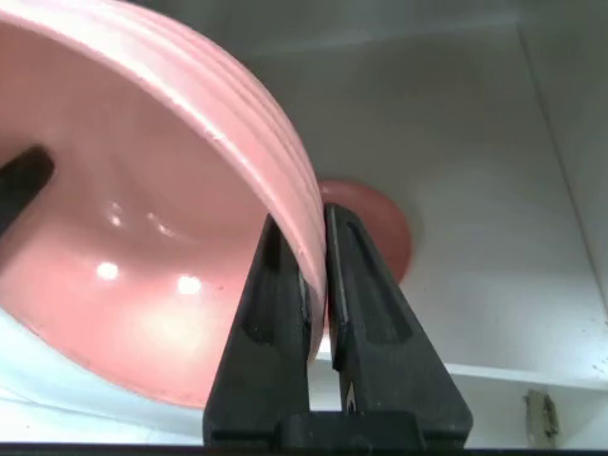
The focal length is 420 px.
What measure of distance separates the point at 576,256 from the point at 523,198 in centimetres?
7.5

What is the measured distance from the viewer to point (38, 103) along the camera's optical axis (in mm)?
138

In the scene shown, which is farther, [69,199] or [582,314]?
[582,314]

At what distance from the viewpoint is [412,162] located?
0.47 metres

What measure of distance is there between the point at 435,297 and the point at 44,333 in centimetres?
28.7

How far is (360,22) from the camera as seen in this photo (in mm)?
600

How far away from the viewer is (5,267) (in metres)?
0.16

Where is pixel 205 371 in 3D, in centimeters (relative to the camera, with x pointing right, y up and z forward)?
(-3.8, -5.5, 15.5)

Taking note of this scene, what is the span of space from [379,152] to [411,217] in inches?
4.38

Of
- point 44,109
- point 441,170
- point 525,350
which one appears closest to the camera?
point 44,109

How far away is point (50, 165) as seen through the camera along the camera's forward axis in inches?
6.04

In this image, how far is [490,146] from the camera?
0.46 meters

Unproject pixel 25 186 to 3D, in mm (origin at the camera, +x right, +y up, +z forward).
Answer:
(-105, 16, 149)

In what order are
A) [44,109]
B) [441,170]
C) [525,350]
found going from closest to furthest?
1. [44,109]
2. [525,350]
3. [441,170]

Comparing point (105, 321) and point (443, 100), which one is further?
point (443, 100)

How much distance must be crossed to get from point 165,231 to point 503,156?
1.290ft

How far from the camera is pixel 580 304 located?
323 millimetres

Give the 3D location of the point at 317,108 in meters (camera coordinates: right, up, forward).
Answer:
(0.018, 0.168, 0.577)

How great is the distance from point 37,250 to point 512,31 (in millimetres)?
633

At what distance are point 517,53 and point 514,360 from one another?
1.407ft

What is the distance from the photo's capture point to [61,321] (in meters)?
0.16

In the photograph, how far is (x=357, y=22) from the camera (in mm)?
601

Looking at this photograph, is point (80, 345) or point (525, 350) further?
point (525, 350)
